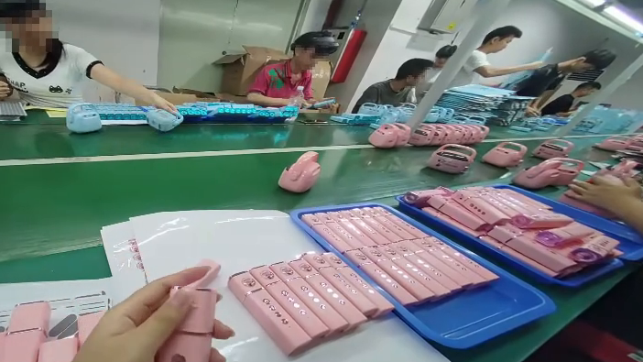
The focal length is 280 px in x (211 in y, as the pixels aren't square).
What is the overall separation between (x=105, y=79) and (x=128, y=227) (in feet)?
3.461

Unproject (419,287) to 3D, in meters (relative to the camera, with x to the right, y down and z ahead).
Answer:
(0.132, 0.206, 0.483)

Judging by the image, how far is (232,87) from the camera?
3.224 m

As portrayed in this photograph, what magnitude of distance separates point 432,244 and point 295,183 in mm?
299

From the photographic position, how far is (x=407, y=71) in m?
2.525

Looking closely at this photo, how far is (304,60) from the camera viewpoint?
71.60 inches

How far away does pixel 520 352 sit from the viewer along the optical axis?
473 millimetres

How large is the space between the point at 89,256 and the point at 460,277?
1.895ft

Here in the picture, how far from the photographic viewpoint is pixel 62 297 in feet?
0.780

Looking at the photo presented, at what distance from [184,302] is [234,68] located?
368.7cm

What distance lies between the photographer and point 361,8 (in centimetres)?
350.1

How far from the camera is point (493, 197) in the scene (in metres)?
0.819

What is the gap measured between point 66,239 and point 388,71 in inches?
158.15

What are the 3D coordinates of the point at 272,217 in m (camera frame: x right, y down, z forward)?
(-0.086, 0.088, 0.532)

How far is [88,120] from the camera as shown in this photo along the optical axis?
0.739 metres

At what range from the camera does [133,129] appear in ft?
3.217

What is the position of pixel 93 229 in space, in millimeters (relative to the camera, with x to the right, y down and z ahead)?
(-354, 103, 362)

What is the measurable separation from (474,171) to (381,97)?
1.544 m
